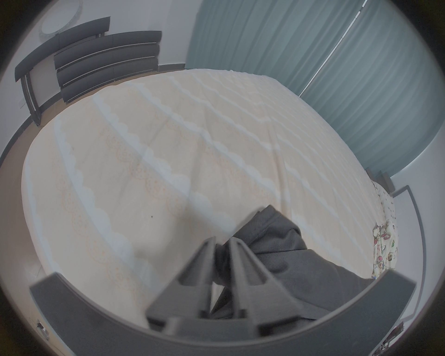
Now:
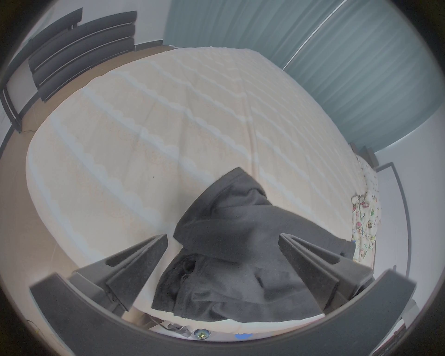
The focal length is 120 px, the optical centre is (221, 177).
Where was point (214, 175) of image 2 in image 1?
[234, 220]
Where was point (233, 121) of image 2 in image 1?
[257, 148]
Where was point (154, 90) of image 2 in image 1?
[169, 106]
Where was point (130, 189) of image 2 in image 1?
[120, 229]
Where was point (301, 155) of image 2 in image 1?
[329, 189]
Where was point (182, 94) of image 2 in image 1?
[200, 114]
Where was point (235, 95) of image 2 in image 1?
[258, 120]
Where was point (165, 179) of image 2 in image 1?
[167, 222]
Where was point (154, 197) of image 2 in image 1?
[150, 246]
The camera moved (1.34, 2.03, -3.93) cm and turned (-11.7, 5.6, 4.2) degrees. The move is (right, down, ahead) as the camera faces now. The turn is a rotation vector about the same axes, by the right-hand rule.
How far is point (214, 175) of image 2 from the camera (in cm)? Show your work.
Match in image 1: (234, 220)
Lens distortion: small
Corrected for the turn = (234, 220) rotated by (11.7, -5.6, -4.2) degrees = (224, 193)
Parallax in y = 193 - 175 = 18 px
Pixels from centre = 193 - 177 = 16 px
Depth = (focal length × move down - pixels from centre × move ahead) / parallax = (120 × 2.03 - 16 × (-3.93)) / 18 = (243.6 - (-62.88)) / 18 = 306.48 / 18 = 17.0 cm
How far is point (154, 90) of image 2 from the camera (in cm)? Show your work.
Match in image 1: (169, 106)
Lens distortion: too large to triangulate
Estimated depth ≈ 17.5 cm
